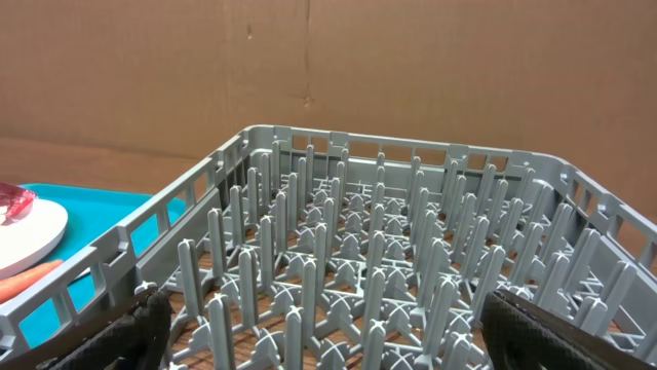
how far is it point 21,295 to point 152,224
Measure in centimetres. approximately 26.0 cm
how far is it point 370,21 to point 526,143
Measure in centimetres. approximately 32.3 cm
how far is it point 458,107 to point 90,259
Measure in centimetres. approximately 52.5 cm
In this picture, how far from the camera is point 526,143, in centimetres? approximately 54.7 cm
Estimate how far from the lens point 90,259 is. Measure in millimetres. approximately 231 mm
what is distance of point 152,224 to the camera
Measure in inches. approximately 17.5 in
